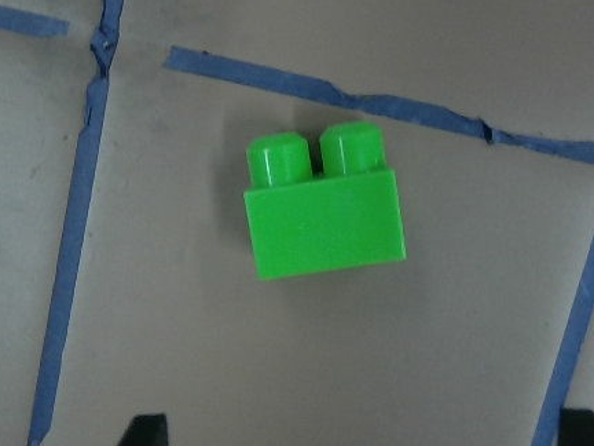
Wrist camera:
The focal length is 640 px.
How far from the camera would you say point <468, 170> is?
28.8 centimeters
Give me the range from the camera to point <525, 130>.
28.3 centimeters
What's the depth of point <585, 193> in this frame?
28.8 centimeters
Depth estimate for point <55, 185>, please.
29.8 centimeters
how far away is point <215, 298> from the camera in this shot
30.6 centimeters
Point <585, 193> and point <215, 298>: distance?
17.8 centimeters
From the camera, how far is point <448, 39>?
27.7 centimeters
